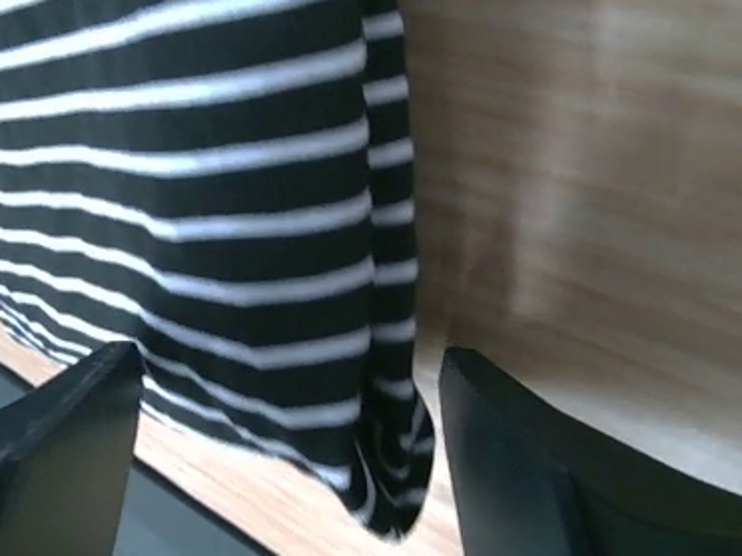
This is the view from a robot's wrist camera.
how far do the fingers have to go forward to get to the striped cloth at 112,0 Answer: ~0.037 metres
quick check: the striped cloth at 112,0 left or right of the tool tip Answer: Left
